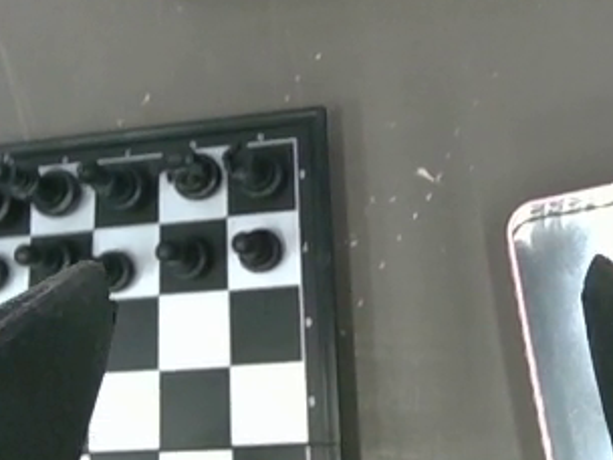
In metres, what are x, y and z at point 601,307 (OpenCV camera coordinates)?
(0.052, 0.014, 0.137)

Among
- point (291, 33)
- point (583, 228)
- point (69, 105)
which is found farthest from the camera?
point (69, 105)

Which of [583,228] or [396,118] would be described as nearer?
[583,228]

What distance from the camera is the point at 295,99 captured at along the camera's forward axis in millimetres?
413

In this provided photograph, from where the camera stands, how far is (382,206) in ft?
1.284

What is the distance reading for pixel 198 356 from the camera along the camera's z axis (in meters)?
0.382

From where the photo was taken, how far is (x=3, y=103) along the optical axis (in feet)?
1.508

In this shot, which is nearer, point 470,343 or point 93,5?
point 470,343

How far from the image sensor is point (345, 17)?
0.413 metres

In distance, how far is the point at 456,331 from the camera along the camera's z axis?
0.372 metres

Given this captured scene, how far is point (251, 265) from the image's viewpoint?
1.215ft

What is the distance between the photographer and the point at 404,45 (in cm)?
40.2

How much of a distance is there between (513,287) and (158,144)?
0.190 m

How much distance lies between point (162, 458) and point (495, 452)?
6.00 inches

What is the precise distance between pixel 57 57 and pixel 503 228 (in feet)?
0.879

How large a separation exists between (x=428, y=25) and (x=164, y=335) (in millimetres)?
203

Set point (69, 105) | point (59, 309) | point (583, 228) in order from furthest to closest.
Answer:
point (69, 105) → point (583, 228) → point (59, 309)

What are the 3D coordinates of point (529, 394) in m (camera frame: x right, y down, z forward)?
(0.102, 0.075, 0.359)

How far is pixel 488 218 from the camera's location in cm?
37.6

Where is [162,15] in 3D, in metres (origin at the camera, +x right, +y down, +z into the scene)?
(-0.080, -0.120, 0.442)

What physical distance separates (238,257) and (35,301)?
24.4 cm

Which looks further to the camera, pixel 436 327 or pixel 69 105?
pixel 69 105
